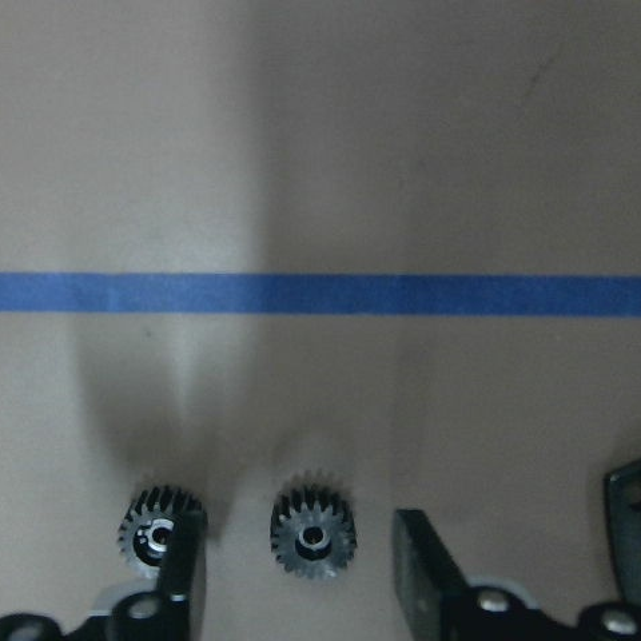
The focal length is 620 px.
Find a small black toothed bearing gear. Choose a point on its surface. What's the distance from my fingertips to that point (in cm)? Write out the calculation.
Where the fingertips would meet: pixel (298, 545), depth ≈ 16.0 cm
Small black toothed bearing gear: pixel (314, 534), depth ≈ 15.8 cm
Forward = object depth - fingertip depth = 15.8 - 16.0 = -0.2 cm
Right of the fingertips ≈ 0.4 cm
Down from the fingertips ≈ -0.3 cm
Distance = √(forward² + right² + down²) = √((-0.2)² + 0.4² + (-0.3)²) = 0.5 cm
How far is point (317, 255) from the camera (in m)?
0.15
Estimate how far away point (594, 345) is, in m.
0.15
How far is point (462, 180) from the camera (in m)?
0.15
